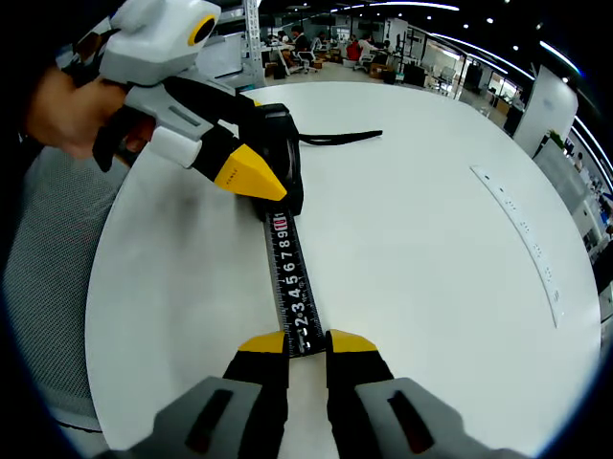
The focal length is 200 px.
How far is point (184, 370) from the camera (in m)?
0.103
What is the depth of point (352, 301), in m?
0.136
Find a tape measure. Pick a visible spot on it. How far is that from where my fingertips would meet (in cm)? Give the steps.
Where the fingertips would meet: pixel (315, 329), depth ≈ 12.5 cm
Tape measure: pixel (299, 317), depth ≈ 11.6 cm
Forward = object depth - fingertip depth = 11.6 - 12.5 = -0.9 cm
Right of the fingertips ≈ -1.0 cm
Down from the fingertips ≈ -1.2 cm
Straight-line distance = sqrt(forward^2 + right^2 + down^2) = sqrt((-0.9)^2 + (-1.0)^2 + (-1.2)^2) = 1.8 cm
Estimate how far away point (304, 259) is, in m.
0.144
